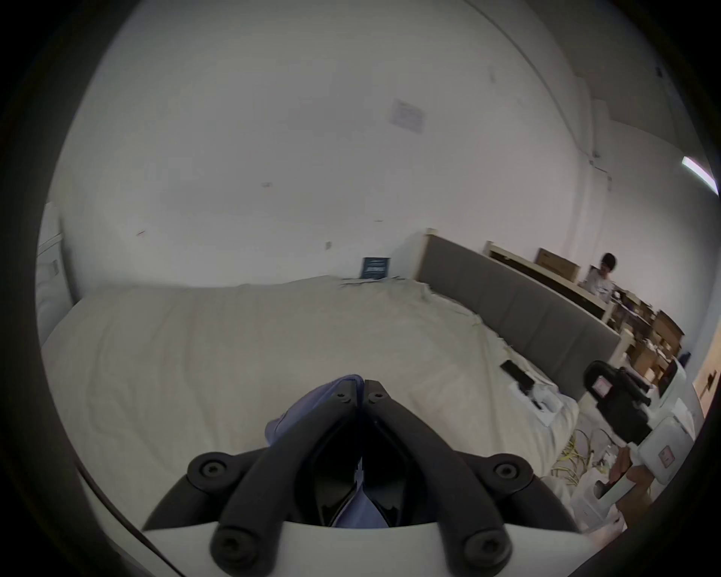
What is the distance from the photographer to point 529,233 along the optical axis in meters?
1.816

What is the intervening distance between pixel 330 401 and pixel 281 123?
1061mm

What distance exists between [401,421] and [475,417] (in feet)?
1.884

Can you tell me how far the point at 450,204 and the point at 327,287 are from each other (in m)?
1.011

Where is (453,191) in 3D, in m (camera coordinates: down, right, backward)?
(-0.676, 0.637, -1.280)

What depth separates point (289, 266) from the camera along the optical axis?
104.1 cm

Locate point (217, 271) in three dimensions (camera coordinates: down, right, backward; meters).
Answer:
(-0.085, -0.688, -0.867)

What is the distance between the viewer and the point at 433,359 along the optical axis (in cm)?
66.0

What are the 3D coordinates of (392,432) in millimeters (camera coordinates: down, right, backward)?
(52, 12, -66)

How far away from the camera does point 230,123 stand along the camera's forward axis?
0.609m

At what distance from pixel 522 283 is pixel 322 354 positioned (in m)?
0.792

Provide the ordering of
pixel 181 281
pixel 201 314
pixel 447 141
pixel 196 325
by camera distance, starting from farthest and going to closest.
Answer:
pixel 447 141 > pixel 181 281 > pixel 201 314 > pixel 196 325

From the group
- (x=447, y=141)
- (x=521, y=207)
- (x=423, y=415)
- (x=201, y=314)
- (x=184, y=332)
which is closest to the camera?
(x=423, y=415)

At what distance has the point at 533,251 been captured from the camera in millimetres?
1831

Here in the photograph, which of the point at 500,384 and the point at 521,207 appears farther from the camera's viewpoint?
the point at 521,207

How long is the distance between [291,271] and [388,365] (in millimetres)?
702

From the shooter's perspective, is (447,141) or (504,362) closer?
(504,362)

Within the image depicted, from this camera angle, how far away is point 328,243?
108.9 centimetres

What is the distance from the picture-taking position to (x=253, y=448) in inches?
12.38

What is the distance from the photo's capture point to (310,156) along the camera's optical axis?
0.852 meters

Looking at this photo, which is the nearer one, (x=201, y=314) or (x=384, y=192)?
(x=201, y=314)

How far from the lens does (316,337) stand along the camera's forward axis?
0.688 meters

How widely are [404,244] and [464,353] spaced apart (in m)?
0.801
